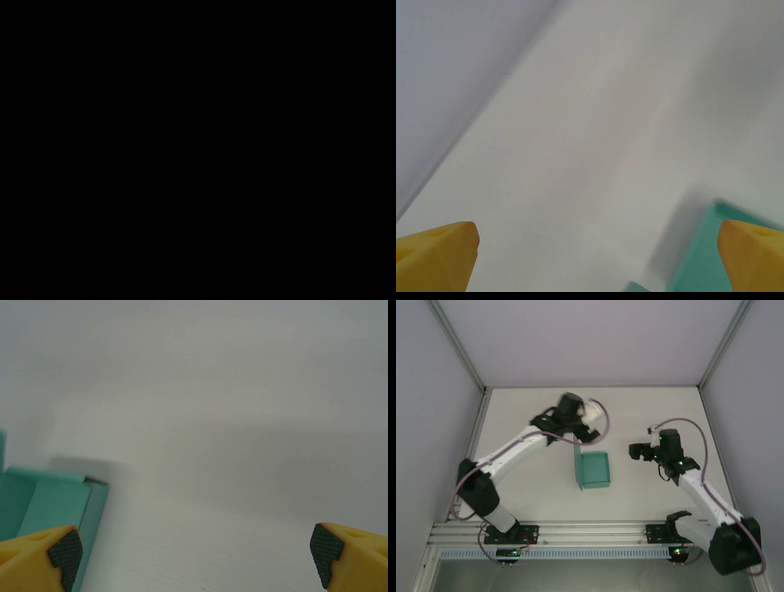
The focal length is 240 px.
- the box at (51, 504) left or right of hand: left
